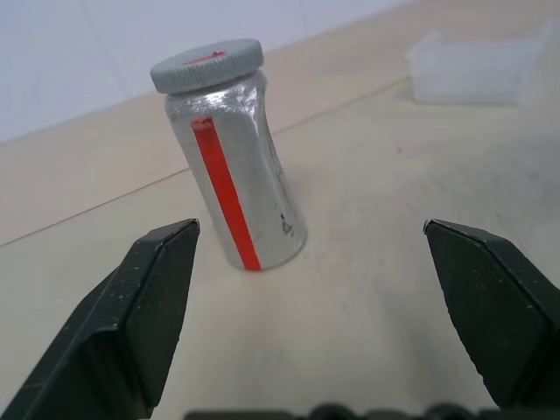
Comparing the spot at x=510, y=311 with the jar @ x=236, y=174, the nearer to the camera is the spot at x=510, y=311.
